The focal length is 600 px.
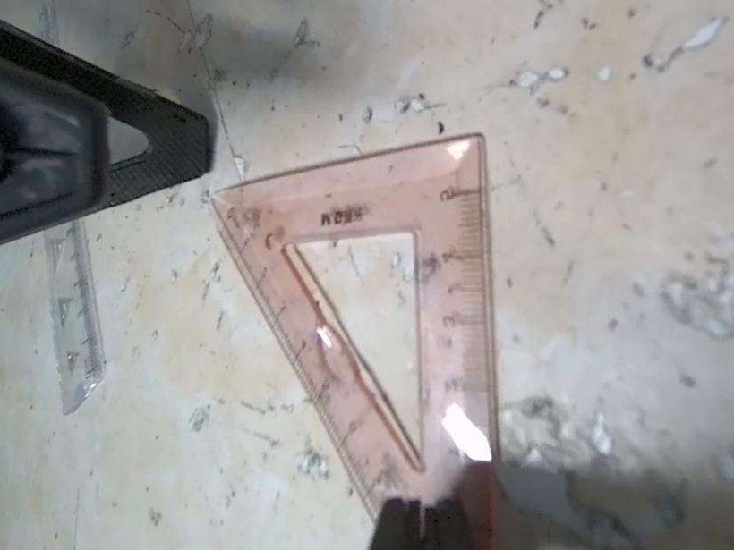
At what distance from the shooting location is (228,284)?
144 mm

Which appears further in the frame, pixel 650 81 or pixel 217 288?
pixel 217 288

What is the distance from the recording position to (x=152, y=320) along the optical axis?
17.0 cm

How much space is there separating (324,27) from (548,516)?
0.303 ft

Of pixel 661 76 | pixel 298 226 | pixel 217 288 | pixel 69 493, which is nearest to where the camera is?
pixel 661 76

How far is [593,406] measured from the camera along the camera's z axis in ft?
0.271

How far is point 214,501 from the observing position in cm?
14.8

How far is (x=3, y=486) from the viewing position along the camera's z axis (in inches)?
9.92

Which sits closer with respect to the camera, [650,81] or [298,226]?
[650,81]

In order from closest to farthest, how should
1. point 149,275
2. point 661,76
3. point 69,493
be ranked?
point 661,76 → point 149,275 → point 69,493

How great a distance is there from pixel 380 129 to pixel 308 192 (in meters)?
0.022

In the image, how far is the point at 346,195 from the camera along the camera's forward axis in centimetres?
11.6

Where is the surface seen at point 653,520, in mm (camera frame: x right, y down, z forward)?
(37, 29, 78)

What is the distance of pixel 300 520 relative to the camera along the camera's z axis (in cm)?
12.6

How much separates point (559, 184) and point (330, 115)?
0.170 feet

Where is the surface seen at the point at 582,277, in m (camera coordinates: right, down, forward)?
(0.031, 0.000, 0.083)

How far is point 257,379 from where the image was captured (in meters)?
0.137

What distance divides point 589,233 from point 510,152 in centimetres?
1.7

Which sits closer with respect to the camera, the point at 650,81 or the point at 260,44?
the point at 650,81

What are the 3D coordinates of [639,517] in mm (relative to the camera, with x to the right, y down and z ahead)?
(35, 29, 79)

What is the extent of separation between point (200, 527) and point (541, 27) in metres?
0.129

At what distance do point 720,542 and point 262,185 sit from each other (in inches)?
4.02

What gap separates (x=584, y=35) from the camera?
0.081 m
